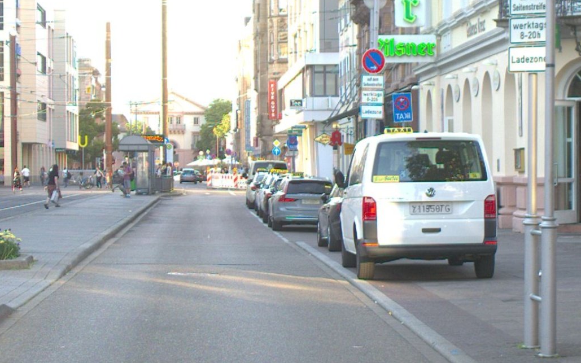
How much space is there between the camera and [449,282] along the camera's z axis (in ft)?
82.0

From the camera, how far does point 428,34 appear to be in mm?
56503

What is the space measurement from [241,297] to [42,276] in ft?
13.9

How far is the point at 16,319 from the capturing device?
18907 millimetres

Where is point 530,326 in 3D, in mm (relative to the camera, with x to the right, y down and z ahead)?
(2277, 1363, 18465)

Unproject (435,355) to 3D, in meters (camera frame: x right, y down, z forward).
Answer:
(1.20, 1.43, 16.06)

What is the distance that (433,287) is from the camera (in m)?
23.8

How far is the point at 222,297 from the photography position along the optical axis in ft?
71.8

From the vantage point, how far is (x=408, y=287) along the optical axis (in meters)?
24.0

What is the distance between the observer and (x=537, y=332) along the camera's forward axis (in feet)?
58.0

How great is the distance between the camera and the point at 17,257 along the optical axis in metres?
27.6

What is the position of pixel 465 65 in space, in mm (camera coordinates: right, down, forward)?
(4974, -3272, 55187)

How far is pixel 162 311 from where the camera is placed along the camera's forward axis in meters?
20.0

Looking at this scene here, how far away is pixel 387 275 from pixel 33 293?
5889 millimetres
